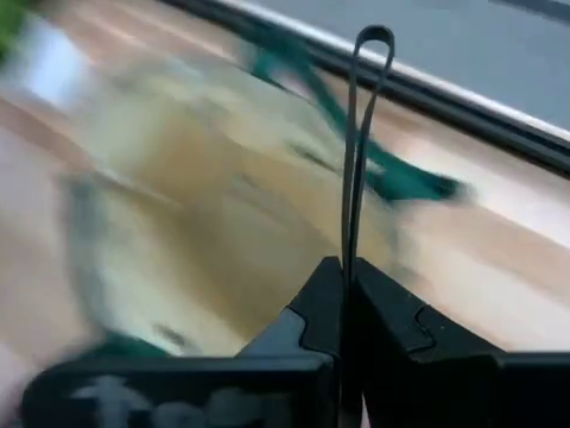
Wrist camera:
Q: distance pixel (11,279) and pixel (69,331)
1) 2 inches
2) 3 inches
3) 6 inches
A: 2
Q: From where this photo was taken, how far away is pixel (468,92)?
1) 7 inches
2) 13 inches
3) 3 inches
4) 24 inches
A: 2
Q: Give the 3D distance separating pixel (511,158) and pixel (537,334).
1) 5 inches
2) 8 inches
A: 1
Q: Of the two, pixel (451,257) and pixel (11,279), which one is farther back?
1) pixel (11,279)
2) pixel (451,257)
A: 1
